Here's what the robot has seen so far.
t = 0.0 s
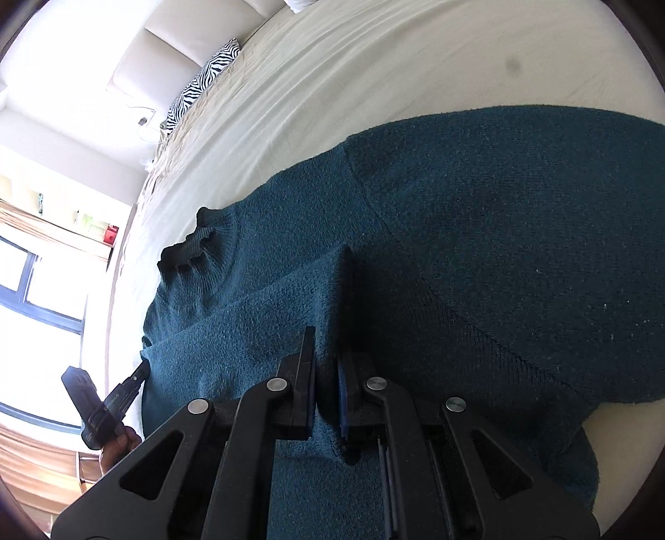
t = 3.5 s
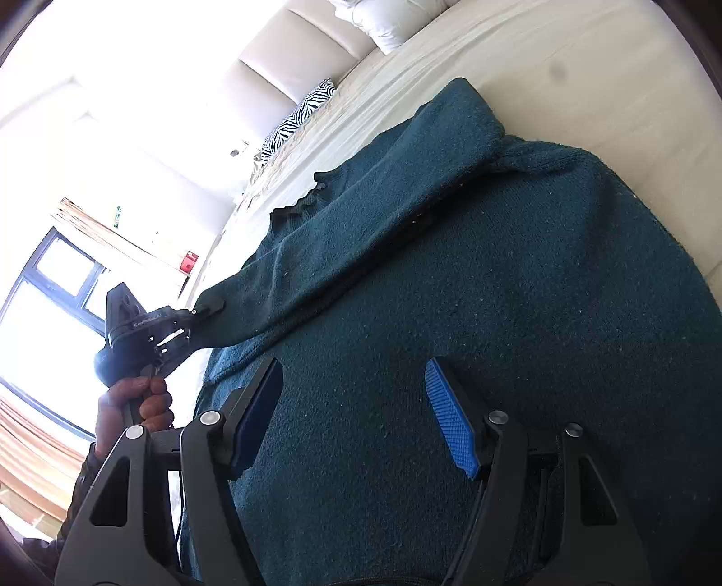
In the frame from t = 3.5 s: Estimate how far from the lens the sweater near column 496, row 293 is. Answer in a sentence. The distance between the camera and the sweater near column 496, row 293 comes out to 0.113 m.
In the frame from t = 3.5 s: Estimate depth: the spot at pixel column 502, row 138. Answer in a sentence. The distance between the camera and the spot at pixel column 502, row 138 comes out to 0.136 m.
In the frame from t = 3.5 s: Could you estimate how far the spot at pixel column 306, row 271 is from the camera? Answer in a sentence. In camera coordinates, the spot at pixel column 306, row 271 has a depth of 0.234 m.
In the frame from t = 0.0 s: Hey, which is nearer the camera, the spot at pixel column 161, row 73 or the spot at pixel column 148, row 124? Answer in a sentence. When the spot at pixel column 161, row 73 and the spot at pixel column 148, row 124 are compared by distance to the camera, the closer is the spot at pixel column 161, row 73.
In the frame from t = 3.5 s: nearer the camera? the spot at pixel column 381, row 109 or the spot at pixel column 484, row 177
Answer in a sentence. Of the two, the spot at pixel column 381, row 109 and the spot at pixel column 484, row 177, the one nearest the camera is the spot at pixel column 484, row 177.
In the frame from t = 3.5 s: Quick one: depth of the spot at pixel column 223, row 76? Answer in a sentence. The distance from the camera to the spot at pixel column 223, row 76 is 1.353 m.
